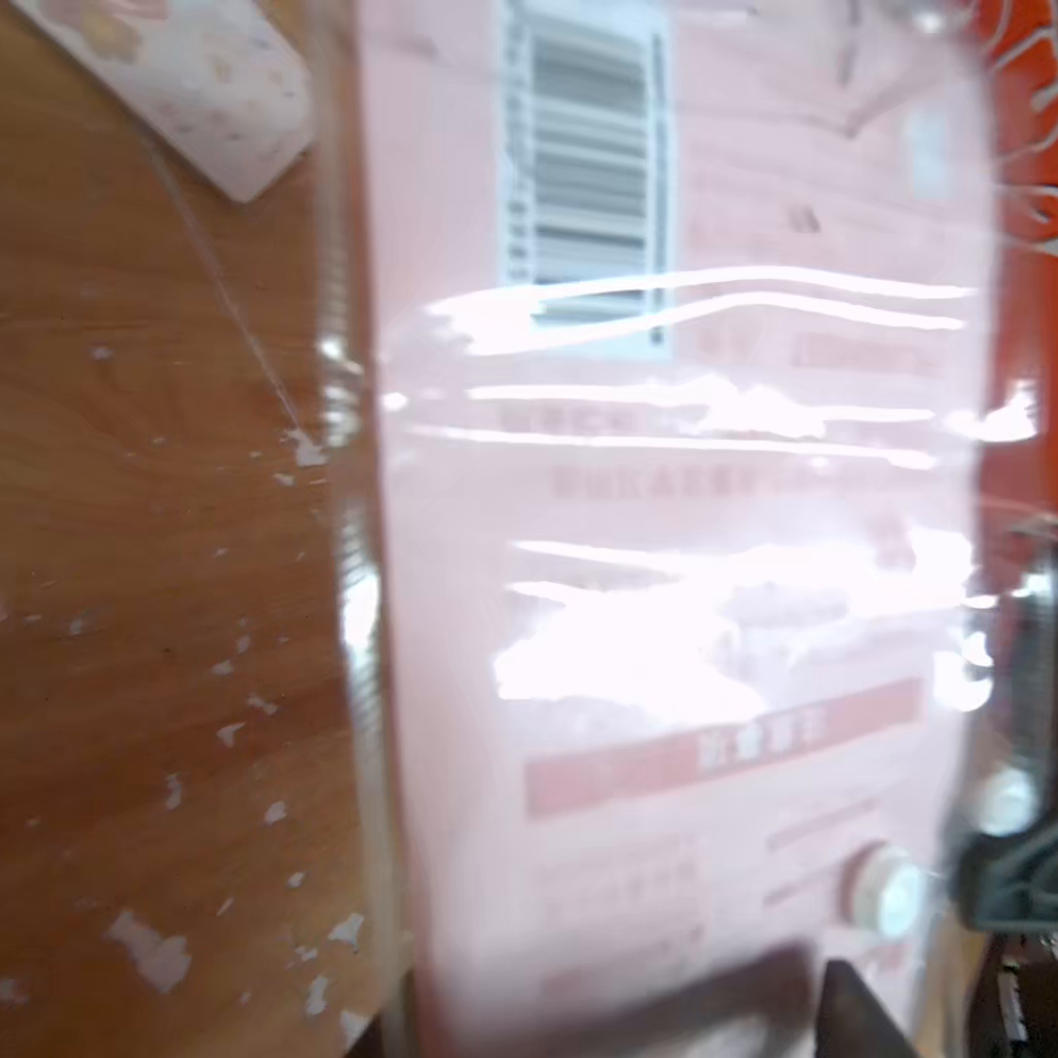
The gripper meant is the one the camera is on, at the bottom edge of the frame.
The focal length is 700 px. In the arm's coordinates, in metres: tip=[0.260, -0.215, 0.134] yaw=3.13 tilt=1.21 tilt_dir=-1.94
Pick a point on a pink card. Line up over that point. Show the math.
Pink card: at (194, 62)
Going straight down, the gripper lands at: (625, 997)
Error right in the picture ≈ -0.114 m
Error up in the picture ≈ 0.273 m
Picture right, in the arm's axes = (cos(yaw), sin(yaw)) = (cos(3.13), sin(3.13)) = (-1.000, 0.012)
Picture up, in the arm's axes = (-sin(yaw), cos(yaw)) = (-0.012, -1.000)
Move = error right × picture right + error up × picture up = -0.114 × (-1.000, 0.012) + 0.273 × (-0.012, -1.000) = (0.111, -0.274) m
Goal = tip + move = (0.260, -0.215) + (0.111, -0.274) = (0.371, -0.489) m
Distance to move = √(0.111² + (-0.274)²) = 0.296 m
Lined up before the move (within 0.02 m)? 0.296 ≥ 0.02, so no
